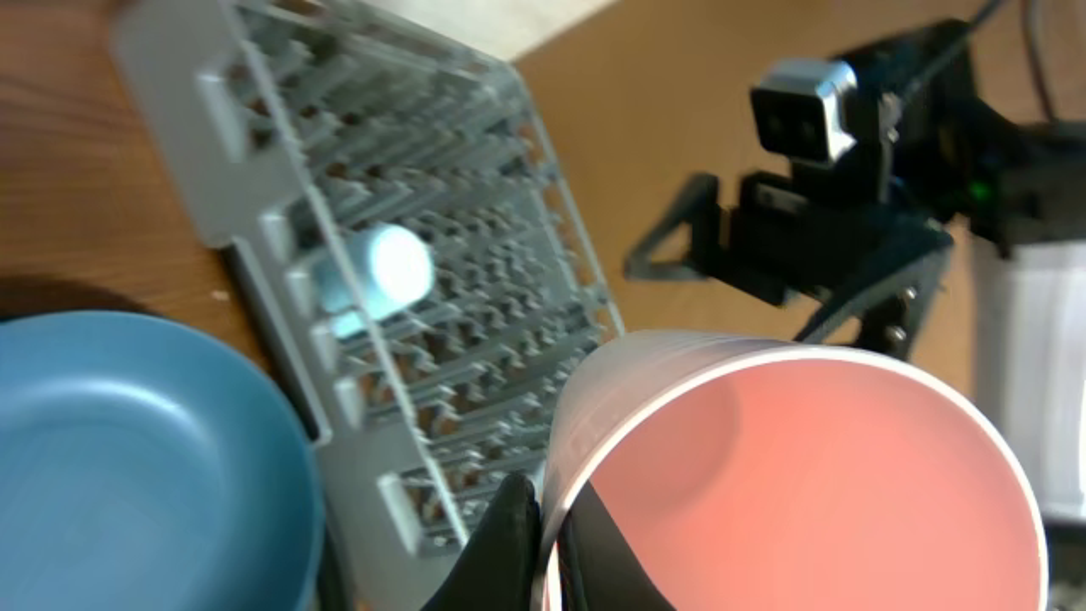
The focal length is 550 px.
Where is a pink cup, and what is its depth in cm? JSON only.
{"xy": [808, 481], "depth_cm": 12.1}
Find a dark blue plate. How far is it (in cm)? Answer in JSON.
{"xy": [163, 511], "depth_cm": 29.6}
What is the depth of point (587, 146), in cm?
96.2
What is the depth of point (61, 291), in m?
0.294
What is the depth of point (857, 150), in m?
0.257
